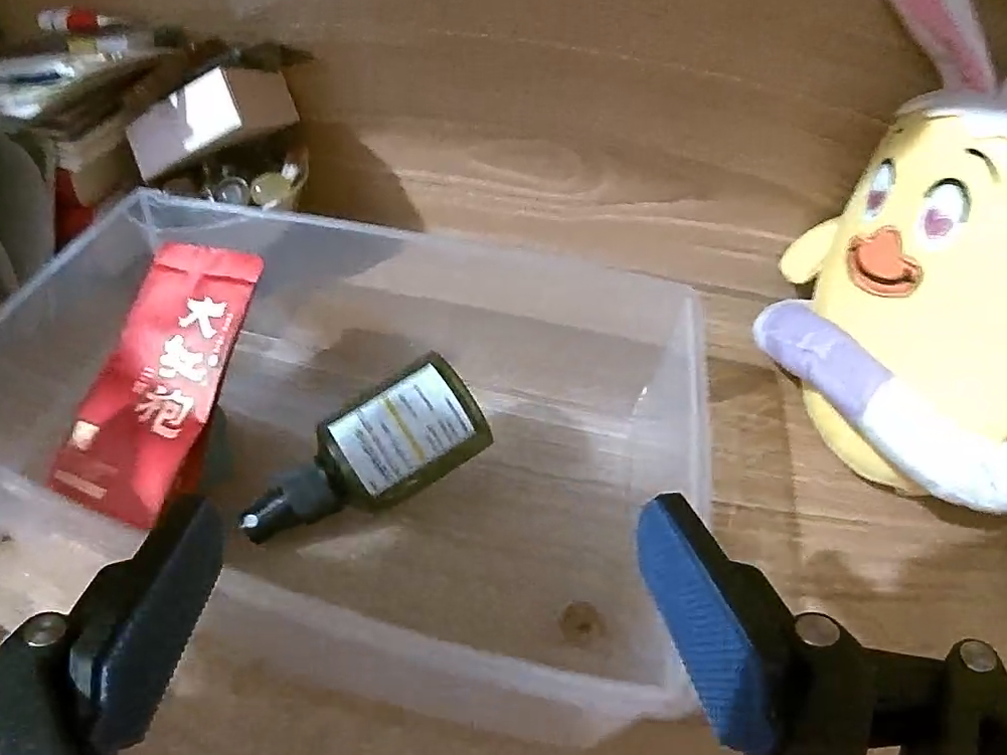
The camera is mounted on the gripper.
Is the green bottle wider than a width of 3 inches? Nope.
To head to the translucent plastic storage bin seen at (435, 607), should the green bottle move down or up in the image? Down.
